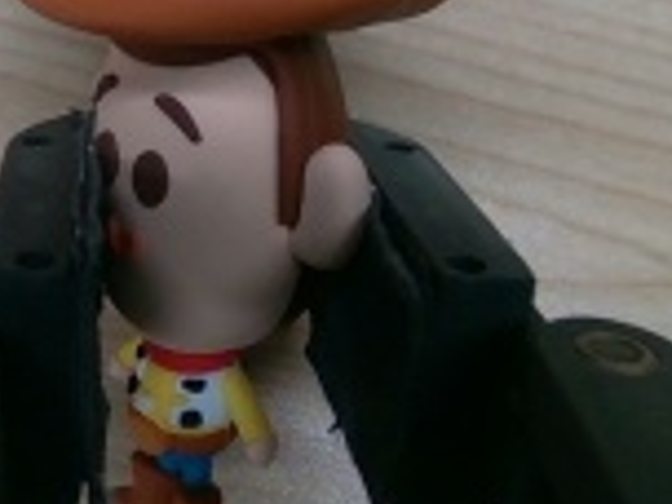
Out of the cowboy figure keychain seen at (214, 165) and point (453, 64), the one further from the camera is point (453, 64).
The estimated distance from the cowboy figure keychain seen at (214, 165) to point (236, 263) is 0.009 m.
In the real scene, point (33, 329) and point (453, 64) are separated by 0.064 m, point to point.
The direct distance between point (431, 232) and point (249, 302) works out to 0.018 m.
